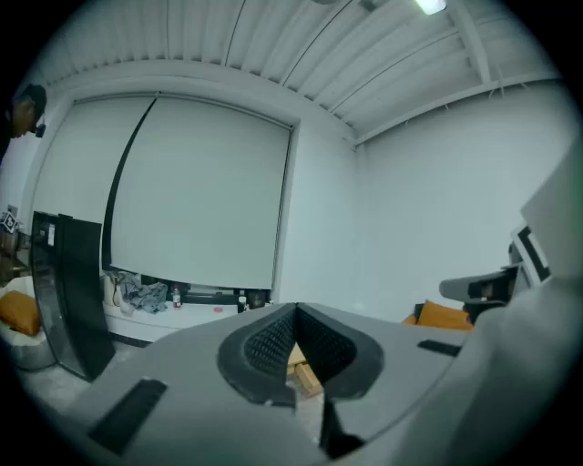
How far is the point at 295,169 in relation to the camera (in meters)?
1.331

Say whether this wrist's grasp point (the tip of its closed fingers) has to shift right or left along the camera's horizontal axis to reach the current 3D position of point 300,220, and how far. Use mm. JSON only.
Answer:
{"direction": "right", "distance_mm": 69}

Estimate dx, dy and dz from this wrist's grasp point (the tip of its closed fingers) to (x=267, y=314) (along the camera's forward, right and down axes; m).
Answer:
(-0.024, -0.025, 0.002)

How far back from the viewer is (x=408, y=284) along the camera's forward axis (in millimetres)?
1084

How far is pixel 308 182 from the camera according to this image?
1.394 meters

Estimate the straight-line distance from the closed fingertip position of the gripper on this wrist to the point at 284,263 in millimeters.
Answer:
1158

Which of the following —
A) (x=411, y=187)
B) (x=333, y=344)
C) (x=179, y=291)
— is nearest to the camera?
(x=333, y=344)

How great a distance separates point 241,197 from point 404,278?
1.814 metres

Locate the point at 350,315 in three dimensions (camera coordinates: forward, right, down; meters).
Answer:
(0.081, 0.039, 0.055)

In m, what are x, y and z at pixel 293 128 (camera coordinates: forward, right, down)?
(1.480, 0.019, -1.322)

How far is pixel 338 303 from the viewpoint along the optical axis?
1.544 meters

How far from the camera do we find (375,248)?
1.473 metres

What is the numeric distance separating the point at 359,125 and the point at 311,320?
239.1 centimetres

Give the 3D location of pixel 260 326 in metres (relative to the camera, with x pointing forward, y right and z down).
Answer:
(0.068, -0.018, 0.053)

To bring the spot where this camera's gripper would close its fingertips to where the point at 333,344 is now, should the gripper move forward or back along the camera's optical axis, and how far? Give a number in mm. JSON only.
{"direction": "back", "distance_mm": 48}

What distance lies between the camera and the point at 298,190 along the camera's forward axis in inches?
52.58

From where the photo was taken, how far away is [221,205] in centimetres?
116.4

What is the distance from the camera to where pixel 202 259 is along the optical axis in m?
1.082

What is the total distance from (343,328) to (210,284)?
4.426 ft

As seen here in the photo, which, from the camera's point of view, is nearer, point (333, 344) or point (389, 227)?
point (333, 344)

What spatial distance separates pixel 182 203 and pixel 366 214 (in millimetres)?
2028

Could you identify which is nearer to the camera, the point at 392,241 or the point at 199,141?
the point at 199,141

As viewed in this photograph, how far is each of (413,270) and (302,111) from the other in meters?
2.144

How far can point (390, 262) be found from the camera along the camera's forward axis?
1.297 m

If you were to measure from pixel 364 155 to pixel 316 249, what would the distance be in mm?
1549

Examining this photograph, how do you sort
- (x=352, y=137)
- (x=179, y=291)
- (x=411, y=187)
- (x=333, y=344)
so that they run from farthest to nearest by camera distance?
1. (x=352, y=137)
2. (x=411, y=187)
3. (x=179, y=291)
4. (x=333, y=344)

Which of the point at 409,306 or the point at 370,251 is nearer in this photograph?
the point at 409,306
